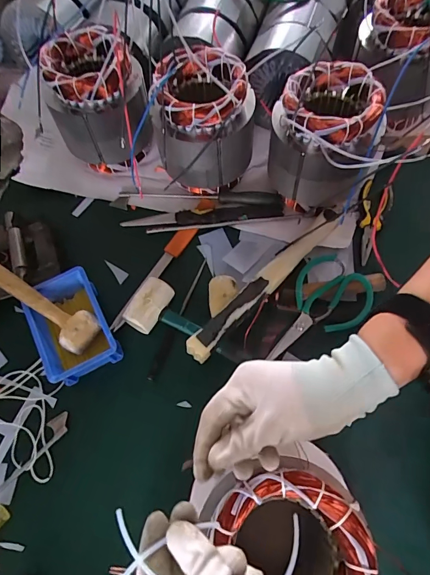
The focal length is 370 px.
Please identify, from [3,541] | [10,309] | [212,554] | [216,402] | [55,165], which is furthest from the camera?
[55,165]

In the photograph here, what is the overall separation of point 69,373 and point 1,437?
0.460 feet

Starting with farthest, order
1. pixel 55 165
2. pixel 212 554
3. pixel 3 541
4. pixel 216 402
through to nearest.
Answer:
pixel 55 165, pixel 3 541, pixel 216 402, pixel 212 554

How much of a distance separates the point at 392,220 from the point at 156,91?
0.41 metres

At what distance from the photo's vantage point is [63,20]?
0.72 meters

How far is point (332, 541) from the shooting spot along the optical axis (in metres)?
0.33

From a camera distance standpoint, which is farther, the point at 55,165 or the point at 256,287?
the point at 55,165

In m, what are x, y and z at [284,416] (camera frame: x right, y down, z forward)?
(0.052, 0.096, 0.277)

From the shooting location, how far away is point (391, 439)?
494mm

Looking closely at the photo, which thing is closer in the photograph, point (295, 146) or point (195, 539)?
point (195, 539)

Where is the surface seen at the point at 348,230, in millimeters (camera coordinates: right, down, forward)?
(213, -90, 598)

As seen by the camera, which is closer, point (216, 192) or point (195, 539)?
point (195, 539)

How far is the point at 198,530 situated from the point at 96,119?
55.7 cm

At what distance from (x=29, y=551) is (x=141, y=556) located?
13.05 inches

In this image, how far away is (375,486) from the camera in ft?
1.60

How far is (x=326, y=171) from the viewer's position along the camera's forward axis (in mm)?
522

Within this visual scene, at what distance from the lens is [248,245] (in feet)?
2.00

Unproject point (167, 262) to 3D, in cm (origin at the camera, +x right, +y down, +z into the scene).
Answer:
(-7.7, -4.1, 60.7)

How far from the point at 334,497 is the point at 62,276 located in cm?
44.2

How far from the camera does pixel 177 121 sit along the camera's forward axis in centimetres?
52.1

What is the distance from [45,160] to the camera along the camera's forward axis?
681mm

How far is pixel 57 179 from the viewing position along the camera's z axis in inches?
26.16

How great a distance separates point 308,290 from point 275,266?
0.211 feet
